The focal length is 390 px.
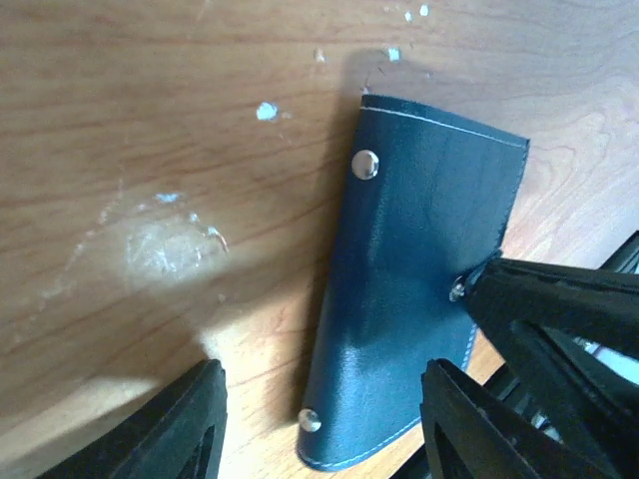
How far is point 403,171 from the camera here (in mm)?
93

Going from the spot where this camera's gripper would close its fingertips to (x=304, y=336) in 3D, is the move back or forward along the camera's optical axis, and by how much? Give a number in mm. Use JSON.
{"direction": "forward", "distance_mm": 20}

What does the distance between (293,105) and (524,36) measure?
10.8 cm

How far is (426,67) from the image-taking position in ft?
0.364

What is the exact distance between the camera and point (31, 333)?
0.217ft

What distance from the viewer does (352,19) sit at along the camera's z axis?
88mm

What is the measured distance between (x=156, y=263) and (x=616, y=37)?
0.822ft

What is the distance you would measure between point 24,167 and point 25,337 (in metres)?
0.029

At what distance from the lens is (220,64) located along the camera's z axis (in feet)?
0.236

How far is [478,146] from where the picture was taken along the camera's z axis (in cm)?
10.9

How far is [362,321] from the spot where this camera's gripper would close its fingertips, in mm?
19

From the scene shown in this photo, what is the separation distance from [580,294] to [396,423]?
69 millimetres

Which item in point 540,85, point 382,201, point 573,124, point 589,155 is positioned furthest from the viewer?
point 589,155

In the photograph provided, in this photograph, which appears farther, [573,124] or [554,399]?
[573,124]

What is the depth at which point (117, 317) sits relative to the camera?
0.075 m

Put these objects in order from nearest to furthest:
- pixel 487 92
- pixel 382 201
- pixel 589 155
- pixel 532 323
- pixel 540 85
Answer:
pixel 382 201
pixel 532 323
pixel 487 92
pixel 540 85
pixel 589 155

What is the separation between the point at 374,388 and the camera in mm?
114

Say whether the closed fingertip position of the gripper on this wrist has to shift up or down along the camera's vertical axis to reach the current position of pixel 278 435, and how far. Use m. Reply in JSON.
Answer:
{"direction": "down", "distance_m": 0.027}

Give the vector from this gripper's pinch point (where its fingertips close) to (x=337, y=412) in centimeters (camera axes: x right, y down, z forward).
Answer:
(0.5, 1.3, 1.4)

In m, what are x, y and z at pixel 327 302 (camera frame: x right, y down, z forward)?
(0.003, 0.017, 0.105)

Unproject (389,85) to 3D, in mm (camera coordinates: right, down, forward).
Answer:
(20, -41, 104)

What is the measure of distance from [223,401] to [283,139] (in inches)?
2.68

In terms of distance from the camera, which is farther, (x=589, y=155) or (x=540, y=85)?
(x=589, y=155)

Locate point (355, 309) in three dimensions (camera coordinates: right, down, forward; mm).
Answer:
(10, 18, 101)

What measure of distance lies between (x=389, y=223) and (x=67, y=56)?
0.233 ft

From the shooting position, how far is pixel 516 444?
2.25 inches

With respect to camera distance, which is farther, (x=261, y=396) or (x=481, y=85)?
(x=481, y=85)
